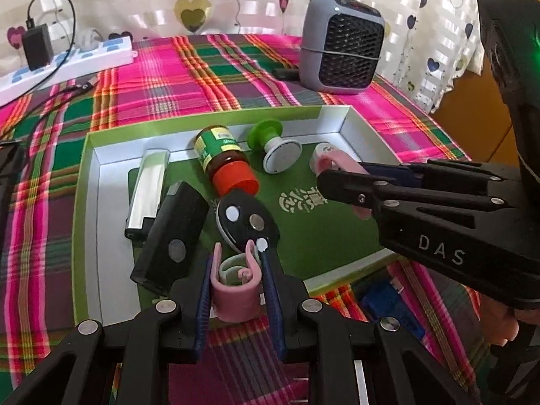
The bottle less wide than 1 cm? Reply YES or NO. NO
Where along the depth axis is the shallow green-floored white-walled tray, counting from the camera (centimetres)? approximately 16.7 cm
